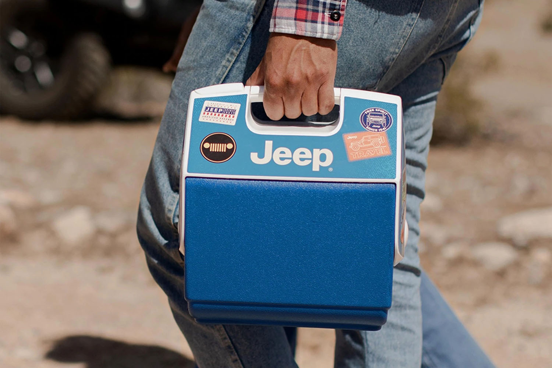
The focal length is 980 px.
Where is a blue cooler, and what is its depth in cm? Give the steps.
Location: (292, 211)
Opposite edges: (262, 88), (312, 326)
Size in the image = √((312 - 262)² + (326 - 88)²) = 243 px
Physical size ≈ 31.2 cm
Distance = focal length × physical size / size in the image = 980 × 31.2 / 243 = 125.8 cm
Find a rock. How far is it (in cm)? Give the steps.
Location: (494, 255)
Opposite edges: (471, 253), (516, 257)
Size in the image = √((516 - 471)² + (257 - 253)²) = 45 px
Physical size ≈ 13.8 cm
Distance = focal length × physical size / size in the image = 980 × 13.8 / 45 = 300.5 cm
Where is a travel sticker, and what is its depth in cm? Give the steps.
Location: (366, 145)
Opposite edges: (345, 145), (388, 145)
Size in the image = 388 - 345 = 43 px
Physical size ≈ 5.6 cm
Distance = focal length × physical size / size in the image = 980 × 5.6 / 43 = 127.6 cm
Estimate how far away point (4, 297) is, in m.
2.529
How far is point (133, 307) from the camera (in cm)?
259.8
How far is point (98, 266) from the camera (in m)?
2.892
